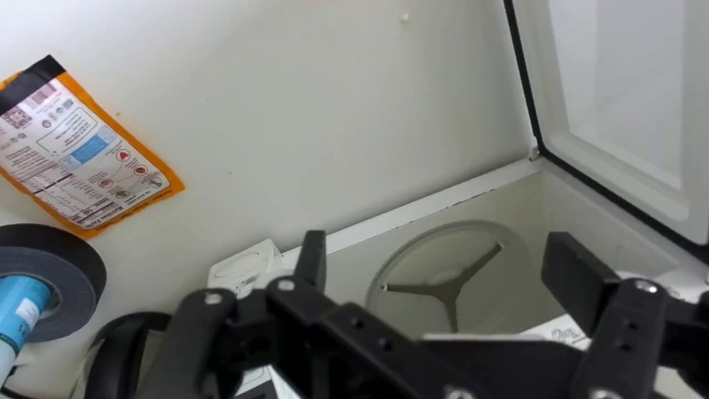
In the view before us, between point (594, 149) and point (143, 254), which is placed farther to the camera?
point (143, 254)

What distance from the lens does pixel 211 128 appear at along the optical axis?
1.609ft

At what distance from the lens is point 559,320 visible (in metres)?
0.39

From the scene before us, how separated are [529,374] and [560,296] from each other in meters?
0.07

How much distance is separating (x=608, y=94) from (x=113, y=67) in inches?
20.62

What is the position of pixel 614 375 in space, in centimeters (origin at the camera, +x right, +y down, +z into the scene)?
(4.7, 3.2, 7.4)

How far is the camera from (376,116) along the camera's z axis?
0.53 m

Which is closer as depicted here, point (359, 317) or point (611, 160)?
point (359, 317)

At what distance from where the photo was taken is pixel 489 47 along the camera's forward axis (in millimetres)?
516

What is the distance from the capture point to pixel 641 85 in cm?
38.6

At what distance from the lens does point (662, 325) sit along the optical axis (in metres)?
0.09

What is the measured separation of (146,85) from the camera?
0.45m

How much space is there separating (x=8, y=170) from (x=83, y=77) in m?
0.13

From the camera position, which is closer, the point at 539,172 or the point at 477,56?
the point at 477,56

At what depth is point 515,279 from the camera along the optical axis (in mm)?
686

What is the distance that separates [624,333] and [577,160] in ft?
1.62

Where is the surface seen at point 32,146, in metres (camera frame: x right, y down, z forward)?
(-0.340, -0.058, 0.427)

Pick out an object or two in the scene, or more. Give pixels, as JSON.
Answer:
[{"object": "glass turntable", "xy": [443, 276]}]
